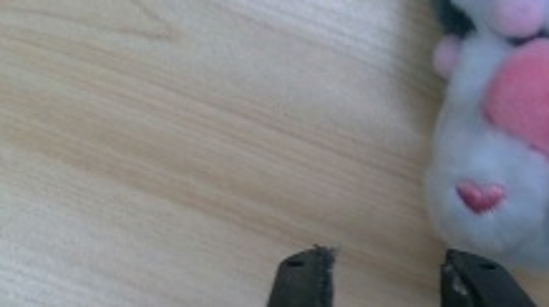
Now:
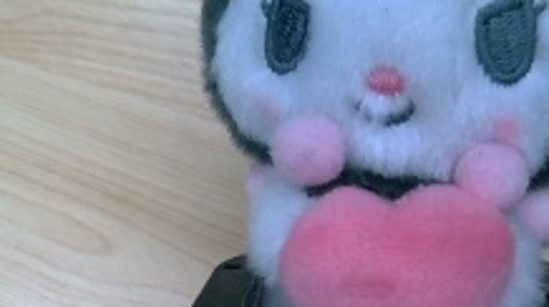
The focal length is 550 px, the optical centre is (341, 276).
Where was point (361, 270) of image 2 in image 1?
moved
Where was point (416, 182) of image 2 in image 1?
moved
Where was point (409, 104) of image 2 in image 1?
moved
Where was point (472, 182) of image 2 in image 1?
moved
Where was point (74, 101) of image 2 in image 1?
out of view
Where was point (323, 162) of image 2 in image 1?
moved
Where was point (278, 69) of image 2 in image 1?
out of view
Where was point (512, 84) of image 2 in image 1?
moved
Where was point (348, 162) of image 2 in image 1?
moved
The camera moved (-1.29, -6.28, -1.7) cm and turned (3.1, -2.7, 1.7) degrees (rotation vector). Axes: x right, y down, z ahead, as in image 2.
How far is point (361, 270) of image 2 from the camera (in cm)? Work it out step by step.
Match in image 1: it moved, so can't triangulate
Estimated depth: about 6.3 cm
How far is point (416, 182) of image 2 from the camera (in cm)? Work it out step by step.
Match in image 1: it moved, so can't triangulate
Estimated depth: about 7.1 cm
